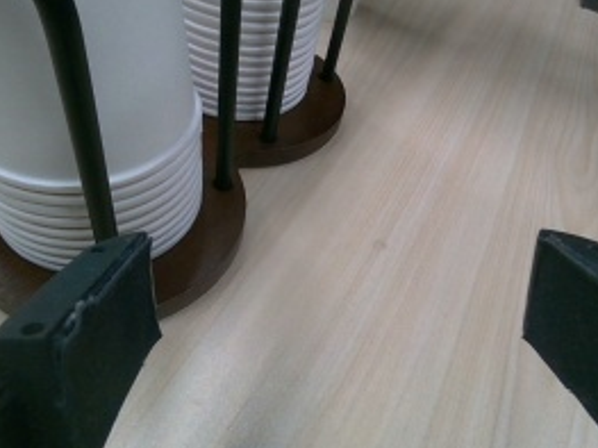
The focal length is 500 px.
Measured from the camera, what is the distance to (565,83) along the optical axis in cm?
33.9

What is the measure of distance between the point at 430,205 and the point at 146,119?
147mm

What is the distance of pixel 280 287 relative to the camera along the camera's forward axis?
192 mm

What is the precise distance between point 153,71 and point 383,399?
127mm

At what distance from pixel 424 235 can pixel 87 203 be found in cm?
14.8

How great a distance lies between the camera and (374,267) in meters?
0.207

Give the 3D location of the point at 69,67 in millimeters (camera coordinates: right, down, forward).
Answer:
(-44, -30, 95)

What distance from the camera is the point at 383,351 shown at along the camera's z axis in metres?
0.181

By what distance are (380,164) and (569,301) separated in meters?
0.173

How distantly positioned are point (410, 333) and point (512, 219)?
92mm

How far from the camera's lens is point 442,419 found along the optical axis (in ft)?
0.551

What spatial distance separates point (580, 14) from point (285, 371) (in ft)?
1.373

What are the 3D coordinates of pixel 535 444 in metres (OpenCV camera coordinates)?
(0.081, 0.075, 0.168)

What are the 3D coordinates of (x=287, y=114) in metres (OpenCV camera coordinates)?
(-0.006, -0.054, 0.245)

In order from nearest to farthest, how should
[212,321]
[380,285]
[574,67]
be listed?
[212,321], [380,285], [574,67]

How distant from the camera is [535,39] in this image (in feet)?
1.232

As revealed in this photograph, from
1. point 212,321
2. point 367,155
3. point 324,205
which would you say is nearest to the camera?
point 212,321

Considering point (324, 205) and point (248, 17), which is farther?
point (324, 205)

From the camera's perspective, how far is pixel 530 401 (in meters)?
0.178

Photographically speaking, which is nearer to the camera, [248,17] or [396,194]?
[248,17]

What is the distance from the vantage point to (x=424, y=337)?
188mm

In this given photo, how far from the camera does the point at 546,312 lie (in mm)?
90

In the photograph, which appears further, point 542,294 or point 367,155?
point 367,155
